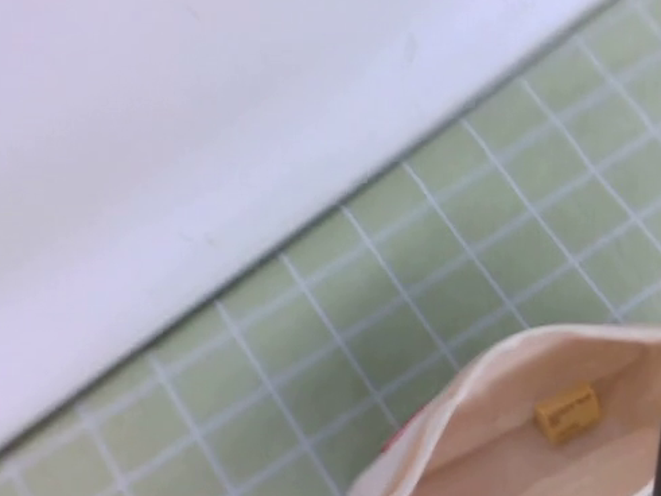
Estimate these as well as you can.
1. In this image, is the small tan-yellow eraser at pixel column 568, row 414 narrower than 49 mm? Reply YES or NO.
YES.
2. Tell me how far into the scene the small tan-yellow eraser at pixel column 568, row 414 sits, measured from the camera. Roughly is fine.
47 cm.
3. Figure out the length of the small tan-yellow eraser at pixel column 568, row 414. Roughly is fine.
4 cm.
